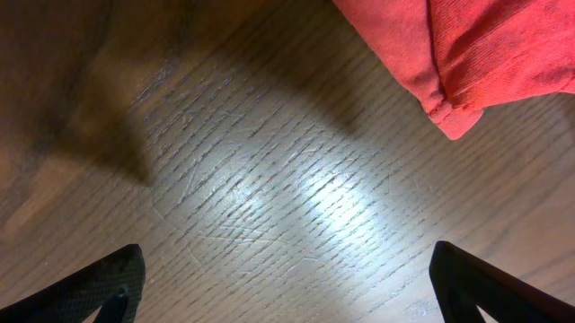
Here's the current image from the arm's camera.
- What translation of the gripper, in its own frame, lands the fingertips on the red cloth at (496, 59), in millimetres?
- 70 mm to the right; 62 mm up; 29 mm forward.
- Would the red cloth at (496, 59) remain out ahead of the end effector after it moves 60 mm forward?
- No.
